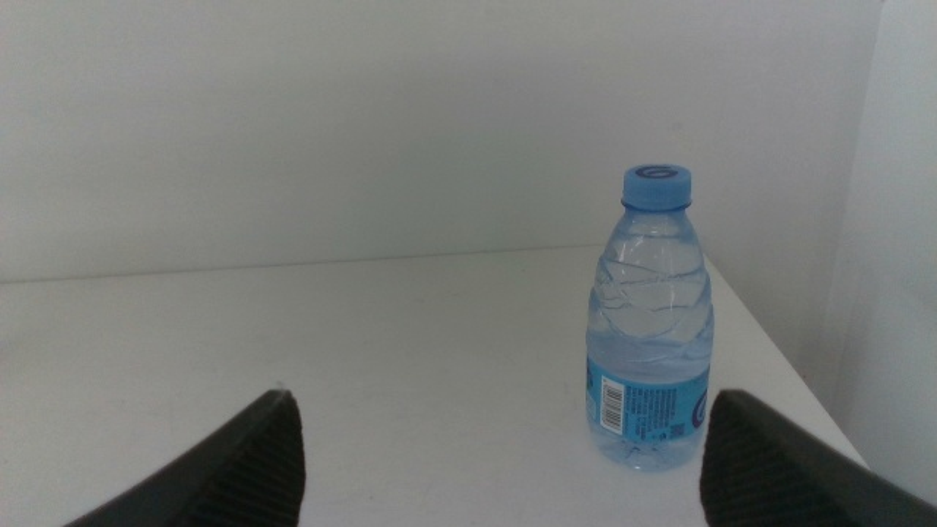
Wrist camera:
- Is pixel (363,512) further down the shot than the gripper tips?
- Yes.
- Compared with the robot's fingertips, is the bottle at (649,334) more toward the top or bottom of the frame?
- The bottle at (649,334) is nearer the top of the frame than the robot's fingertips.
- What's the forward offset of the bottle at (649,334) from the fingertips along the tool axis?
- 8 inches from the fingertips.
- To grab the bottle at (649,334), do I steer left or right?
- Right!
